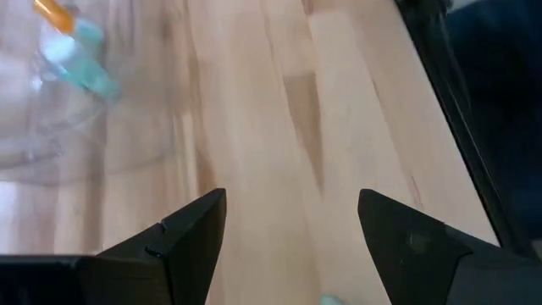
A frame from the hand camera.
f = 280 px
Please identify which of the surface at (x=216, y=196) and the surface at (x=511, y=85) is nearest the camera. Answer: The surface at (x=216, y=196)
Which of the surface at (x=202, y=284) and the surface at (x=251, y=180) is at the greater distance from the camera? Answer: The surface at (x=251, y=180)
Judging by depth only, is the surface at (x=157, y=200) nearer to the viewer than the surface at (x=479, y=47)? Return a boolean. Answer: True
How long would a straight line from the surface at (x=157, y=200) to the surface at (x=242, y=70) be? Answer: 16.6 centimeters
